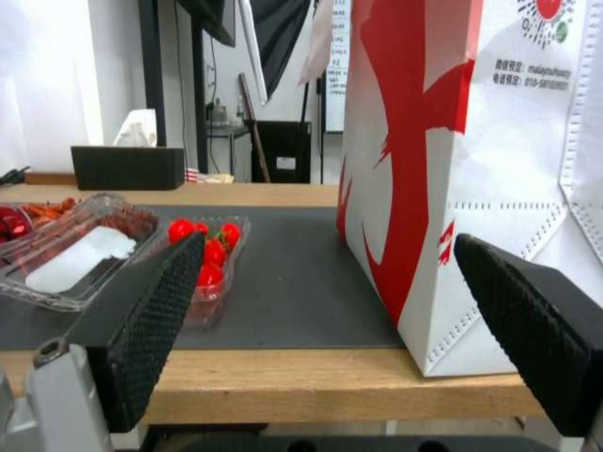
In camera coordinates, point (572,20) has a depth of 17.0 centimeters.
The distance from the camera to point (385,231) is 26.6 centimeters.
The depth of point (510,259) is 9.5 centimeters.
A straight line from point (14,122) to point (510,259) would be 107.0 centimeters long.
